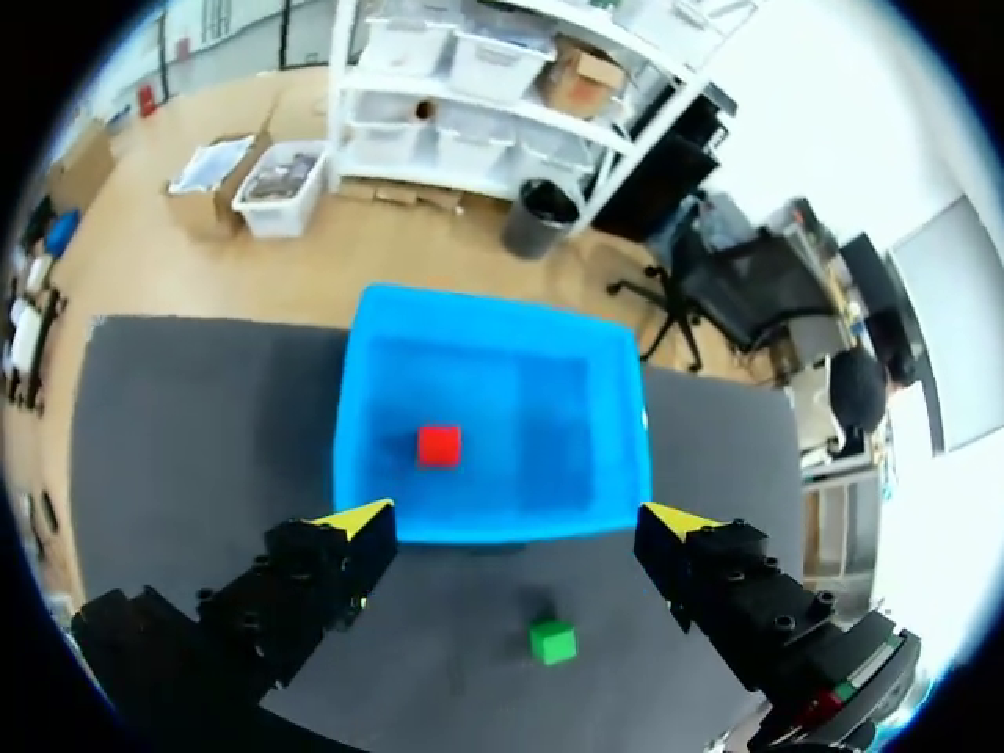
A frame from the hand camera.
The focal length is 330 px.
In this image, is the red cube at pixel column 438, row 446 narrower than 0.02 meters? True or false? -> false
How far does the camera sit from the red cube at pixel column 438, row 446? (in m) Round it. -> ~0.23 meters
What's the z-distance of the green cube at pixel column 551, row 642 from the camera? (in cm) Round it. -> ~22 centimeters
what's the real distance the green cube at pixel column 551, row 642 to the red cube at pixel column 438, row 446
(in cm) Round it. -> ~19 centimeters
